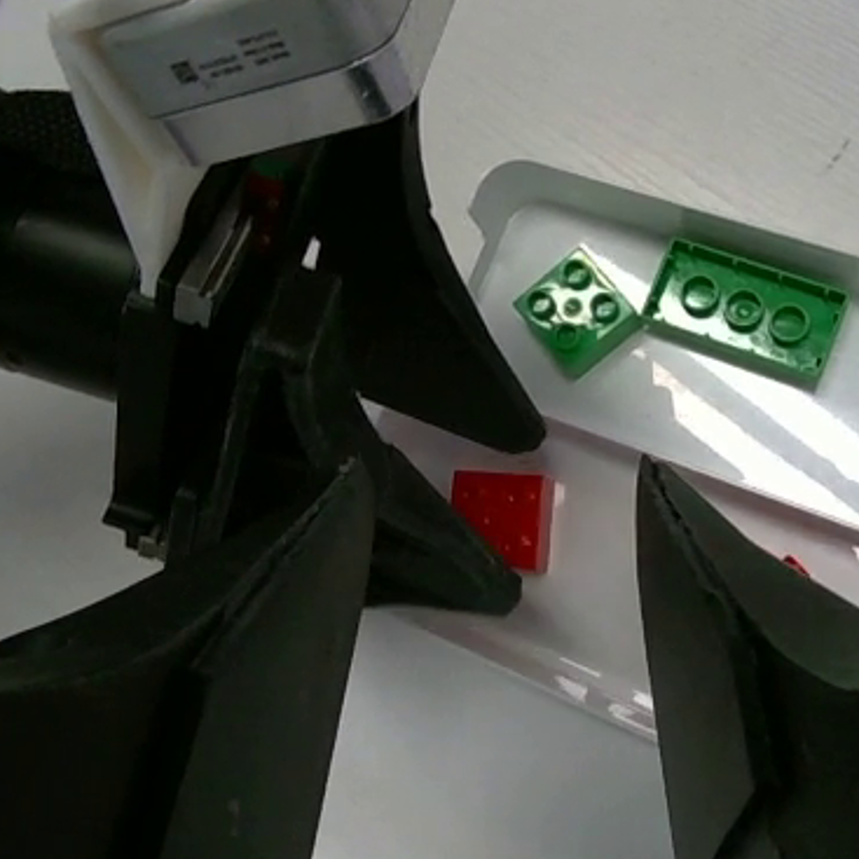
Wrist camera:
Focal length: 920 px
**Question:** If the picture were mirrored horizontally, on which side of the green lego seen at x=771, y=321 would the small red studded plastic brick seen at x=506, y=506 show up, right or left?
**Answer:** right

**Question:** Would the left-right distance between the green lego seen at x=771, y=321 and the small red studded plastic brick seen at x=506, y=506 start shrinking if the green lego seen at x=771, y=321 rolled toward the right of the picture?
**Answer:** no

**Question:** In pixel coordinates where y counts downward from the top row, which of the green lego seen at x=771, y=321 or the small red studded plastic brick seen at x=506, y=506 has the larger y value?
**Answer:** the small red studded plastic brick

